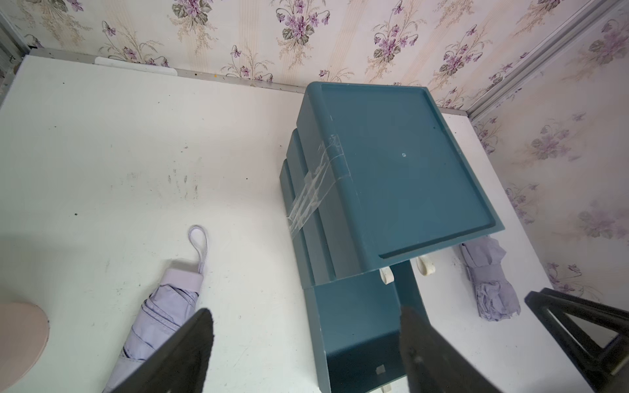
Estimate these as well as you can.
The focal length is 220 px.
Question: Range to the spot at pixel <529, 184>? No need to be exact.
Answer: 26 inches

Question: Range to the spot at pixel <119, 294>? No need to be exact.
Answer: 12 inches

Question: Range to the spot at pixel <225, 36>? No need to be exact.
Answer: 19 inches

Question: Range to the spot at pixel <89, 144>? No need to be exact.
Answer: 15 inches

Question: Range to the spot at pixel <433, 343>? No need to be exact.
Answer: 3 inches

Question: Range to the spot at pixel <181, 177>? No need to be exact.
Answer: 16 inches

